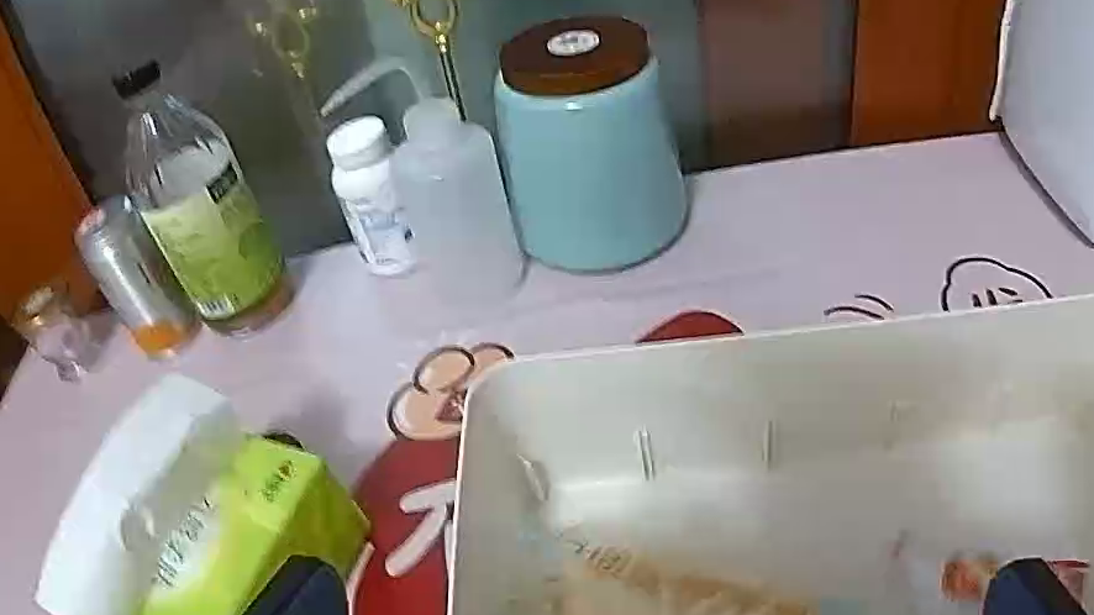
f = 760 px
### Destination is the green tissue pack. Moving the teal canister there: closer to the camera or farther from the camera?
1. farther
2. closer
2. closer

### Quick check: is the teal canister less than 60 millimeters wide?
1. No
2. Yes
1. No

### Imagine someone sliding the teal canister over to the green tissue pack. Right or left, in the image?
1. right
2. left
2. left

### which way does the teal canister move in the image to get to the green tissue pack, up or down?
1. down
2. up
1. down

